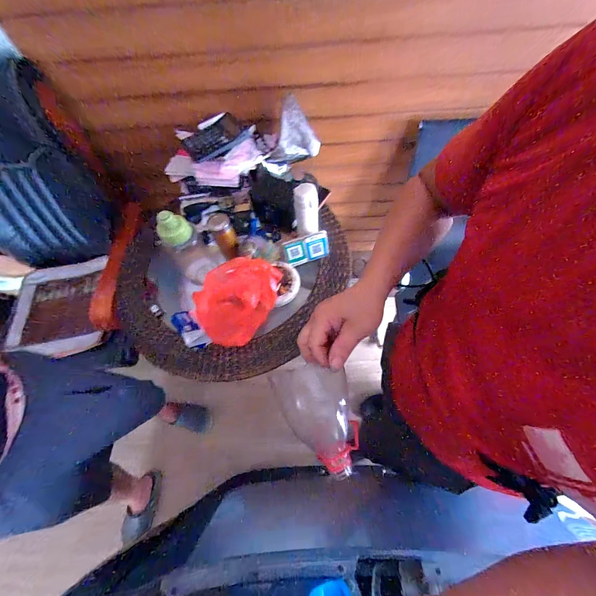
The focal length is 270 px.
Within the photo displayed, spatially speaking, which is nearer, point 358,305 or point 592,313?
point 358,305

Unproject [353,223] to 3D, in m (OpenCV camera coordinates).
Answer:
(0.300, -0.402, 1.462)

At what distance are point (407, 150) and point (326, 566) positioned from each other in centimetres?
139.9

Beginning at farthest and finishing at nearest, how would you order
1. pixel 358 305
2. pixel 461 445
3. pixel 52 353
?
pixel 52 353 > pixel 461 445 > pixel 358 305

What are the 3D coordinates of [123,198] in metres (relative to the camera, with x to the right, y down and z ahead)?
(-0.655, -0.372, 1.015)

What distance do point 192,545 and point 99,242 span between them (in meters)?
1.257

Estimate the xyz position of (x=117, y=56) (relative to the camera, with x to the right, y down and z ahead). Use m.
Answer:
(-0.460, -0.616, 0.688)

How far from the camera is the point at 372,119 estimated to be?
3.247 feet

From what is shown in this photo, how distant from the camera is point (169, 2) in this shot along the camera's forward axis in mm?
548

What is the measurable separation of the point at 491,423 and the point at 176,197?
3.604 ft

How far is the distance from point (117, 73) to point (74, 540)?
8.681ft

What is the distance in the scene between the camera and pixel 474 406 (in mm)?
489

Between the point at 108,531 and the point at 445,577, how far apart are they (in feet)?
7.744

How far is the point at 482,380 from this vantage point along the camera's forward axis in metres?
0.491

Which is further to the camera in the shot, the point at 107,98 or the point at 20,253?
the point at 20,253

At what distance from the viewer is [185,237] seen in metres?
0.706

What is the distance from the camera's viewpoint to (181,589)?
53.0cm

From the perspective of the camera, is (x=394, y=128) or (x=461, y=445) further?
(x=394, y=128)

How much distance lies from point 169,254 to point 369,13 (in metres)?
0.840

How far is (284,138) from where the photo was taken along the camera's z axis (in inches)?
35.47

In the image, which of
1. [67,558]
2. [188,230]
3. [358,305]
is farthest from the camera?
[67,558]

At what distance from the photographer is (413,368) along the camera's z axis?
55.9cm

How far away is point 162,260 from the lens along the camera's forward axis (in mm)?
809
